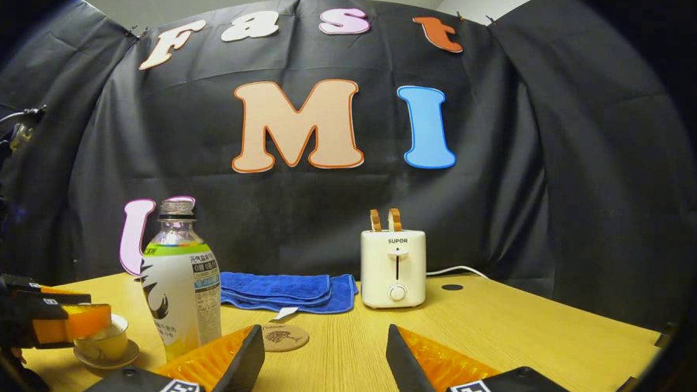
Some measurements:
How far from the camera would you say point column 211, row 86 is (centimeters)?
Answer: 70.6
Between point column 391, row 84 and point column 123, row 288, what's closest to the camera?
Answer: point column 123, row 288
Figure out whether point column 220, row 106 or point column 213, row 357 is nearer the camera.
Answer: point column 213, row 357
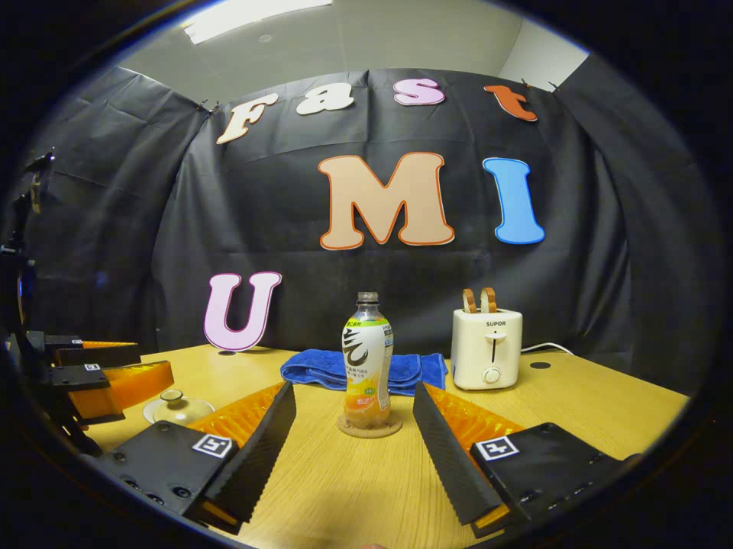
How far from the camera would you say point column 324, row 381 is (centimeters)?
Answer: 45.2
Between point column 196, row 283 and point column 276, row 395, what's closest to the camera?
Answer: point column 276, row 395
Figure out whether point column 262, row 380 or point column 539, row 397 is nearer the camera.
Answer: point column 539, row 397
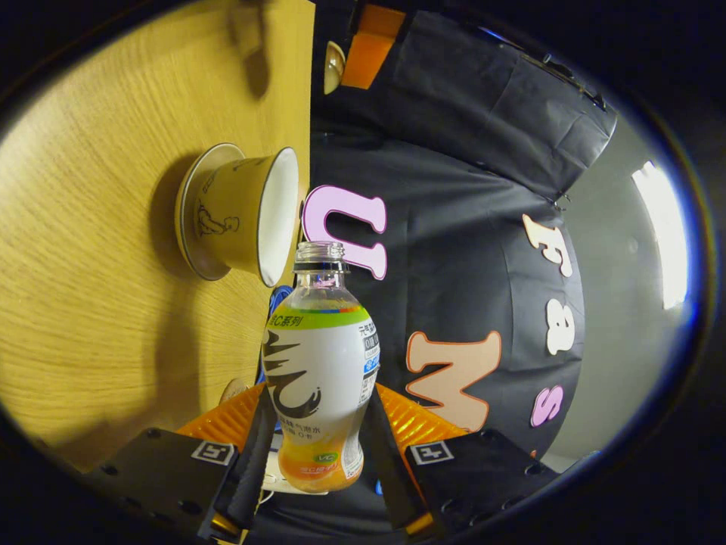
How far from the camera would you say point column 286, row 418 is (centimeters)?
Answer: 9.9
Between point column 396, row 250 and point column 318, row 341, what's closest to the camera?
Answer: point column 318, row 341
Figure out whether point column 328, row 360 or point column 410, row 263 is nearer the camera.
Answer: point column 328, row 360
